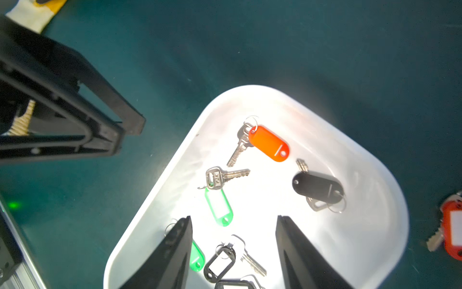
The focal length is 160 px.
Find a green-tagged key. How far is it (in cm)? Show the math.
Location: (219, 205)
Opposite edges: (210, 210), (228, 202)
Span in the image = √((228 - 210)² + (210 - 202)²) = 20 px
Physical span ≈ 2.4 cm
Distance = focal length · physical span / span in the image = 160 · 2.4 / 20 = 19.2 cm
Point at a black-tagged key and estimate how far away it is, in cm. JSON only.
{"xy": [317, 186], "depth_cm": 16.6}
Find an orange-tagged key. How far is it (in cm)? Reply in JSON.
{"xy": [270, 144], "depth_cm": 17.8}
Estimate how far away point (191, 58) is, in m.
0.212
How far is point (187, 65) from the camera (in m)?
0.213
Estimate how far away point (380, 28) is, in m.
0.165
